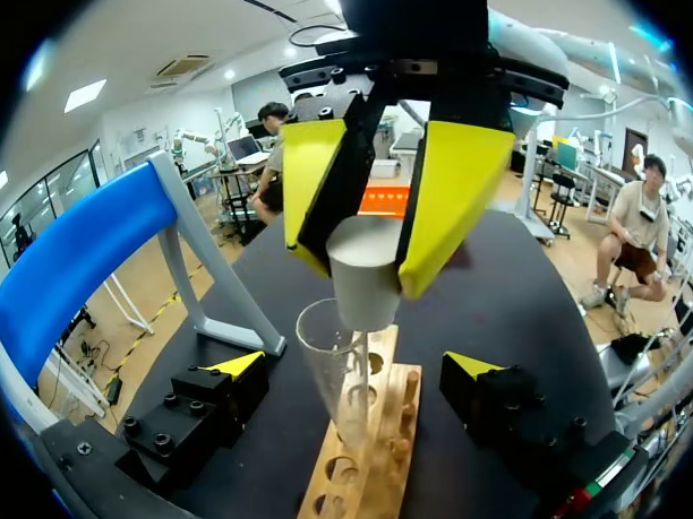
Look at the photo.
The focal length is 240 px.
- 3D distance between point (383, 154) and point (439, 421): 3.8 m
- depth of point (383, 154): 3.5 m
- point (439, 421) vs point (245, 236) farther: point (245, 236)
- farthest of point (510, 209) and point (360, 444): point (510, 209)
